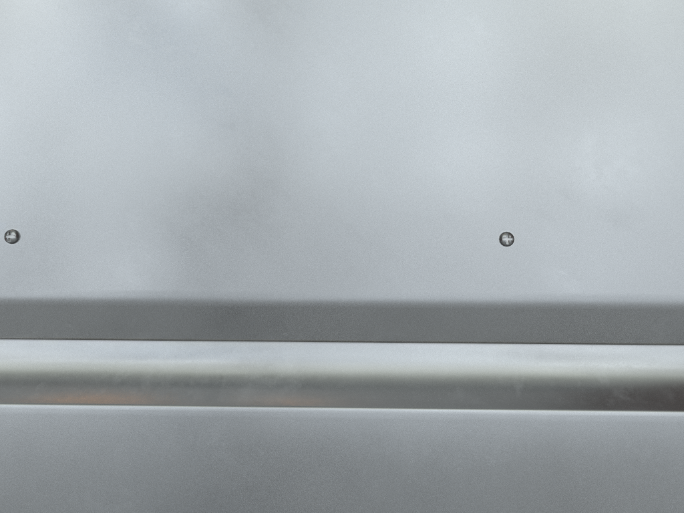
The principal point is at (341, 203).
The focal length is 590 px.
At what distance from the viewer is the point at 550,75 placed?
0.34 m

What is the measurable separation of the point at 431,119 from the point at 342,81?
0.06m

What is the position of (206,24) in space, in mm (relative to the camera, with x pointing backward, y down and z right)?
(-351, -107, -81)

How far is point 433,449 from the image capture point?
315 millimetres

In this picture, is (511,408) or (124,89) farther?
(124,89)

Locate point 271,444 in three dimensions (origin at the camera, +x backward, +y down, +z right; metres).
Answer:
(-0.32, 0.13, -0.04)

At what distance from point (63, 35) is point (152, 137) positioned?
0.08m

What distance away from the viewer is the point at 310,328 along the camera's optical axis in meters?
0.34

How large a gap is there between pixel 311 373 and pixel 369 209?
0.10 metres

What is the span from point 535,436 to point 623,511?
6 centimetres

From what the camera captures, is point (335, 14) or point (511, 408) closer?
point (511, 408)

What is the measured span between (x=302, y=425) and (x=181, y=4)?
25 cm

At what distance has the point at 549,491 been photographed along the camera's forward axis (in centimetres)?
31

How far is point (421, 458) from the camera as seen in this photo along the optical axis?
0.32m

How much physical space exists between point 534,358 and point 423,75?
175 mm

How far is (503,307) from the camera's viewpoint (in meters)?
0.33

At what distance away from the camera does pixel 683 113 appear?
0.34 meters

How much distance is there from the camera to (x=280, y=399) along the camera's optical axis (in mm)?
324

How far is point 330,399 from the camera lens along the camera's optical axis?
324 mm

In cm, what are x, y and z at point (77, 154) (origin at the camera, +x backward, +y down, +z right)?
(-35, -3, -15)
